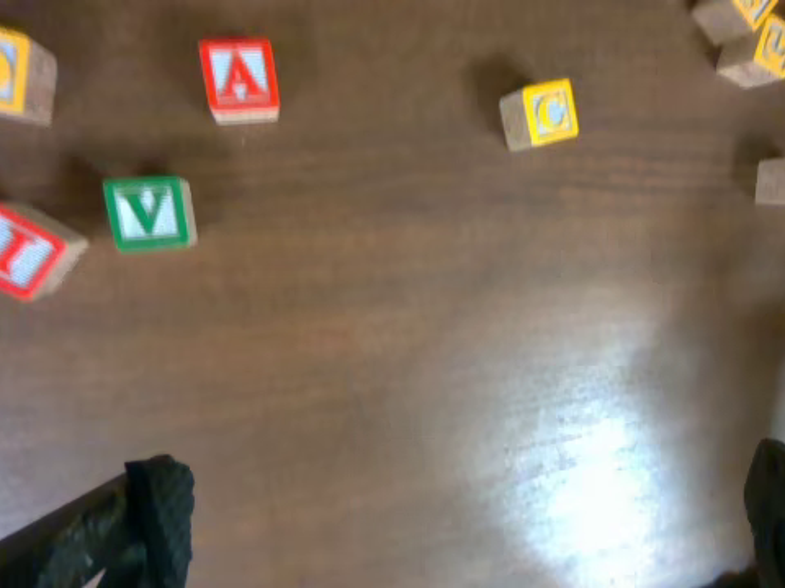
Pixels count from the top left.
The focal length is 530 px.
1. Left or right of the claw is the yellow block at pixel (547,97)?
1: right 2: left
1
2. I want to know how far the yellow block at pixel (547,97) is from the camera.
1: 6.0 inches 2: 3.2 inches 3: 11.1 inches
3
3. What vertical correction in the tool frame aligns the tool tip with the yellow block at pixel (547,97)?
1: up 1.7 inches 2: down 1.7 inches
1
